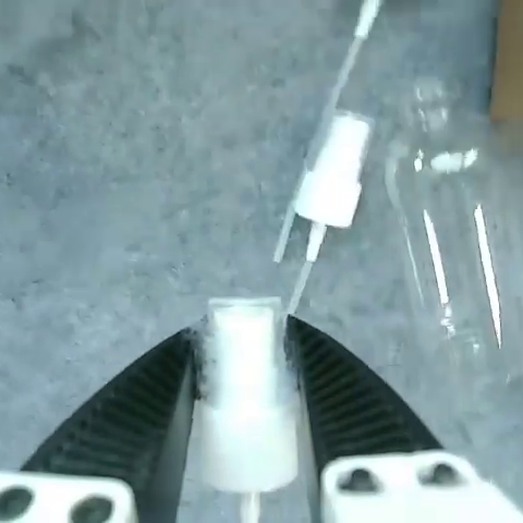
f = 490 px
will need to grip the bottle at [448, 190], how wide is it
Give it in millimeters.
46 millimeters.
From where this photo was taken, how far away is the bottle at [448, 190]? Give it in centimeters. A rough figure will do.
19 centimeters.
